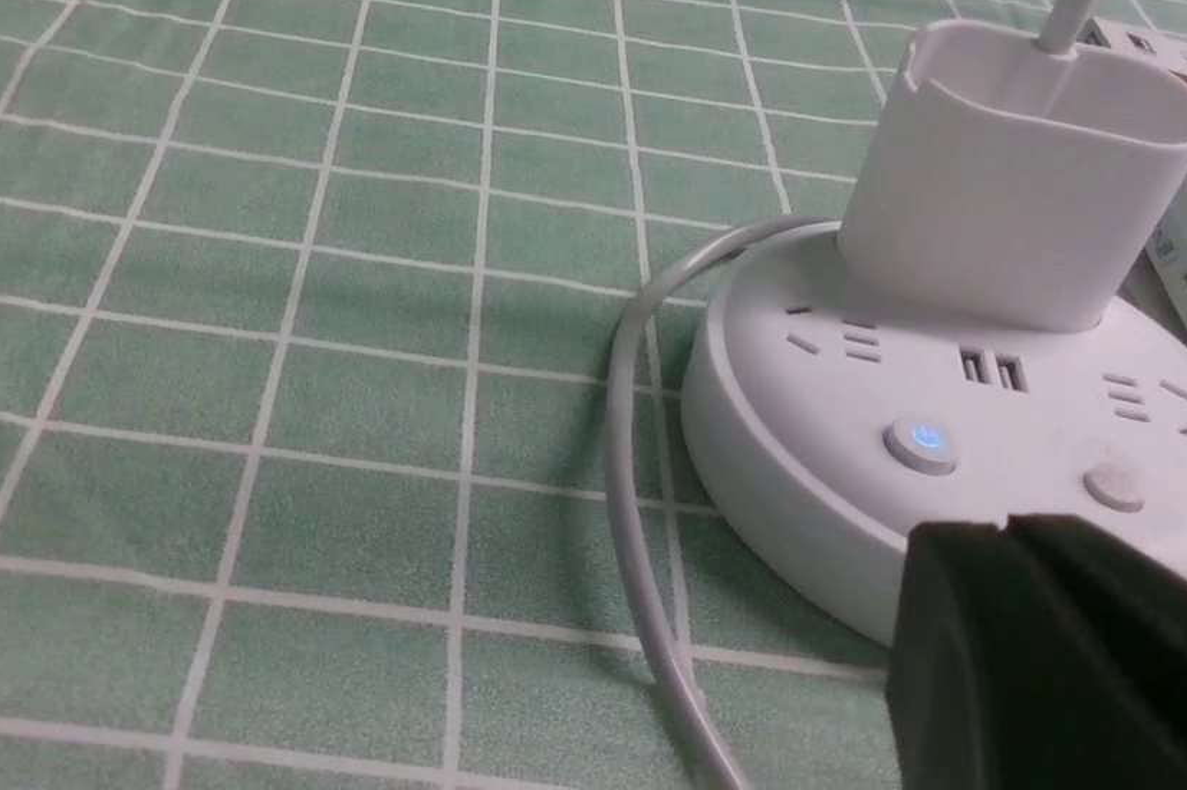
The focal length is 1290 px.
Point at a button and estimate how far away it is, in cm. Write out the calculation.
Position in the image: (920, 443)
Edge pixels: (886, 433), (954, 456)
Size in pixels = sqrt((954 - 886)^2 + (456 - 433)^2) = 72 px
Real size: about 1.5 cm
Depth = focal length * real size / size in pixels = 1290 * 1.5 / 72 = 26.9 cm
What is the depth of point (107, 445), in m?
0.292
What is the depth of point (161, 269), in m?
0.343
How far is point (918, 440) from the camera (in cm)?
28.3
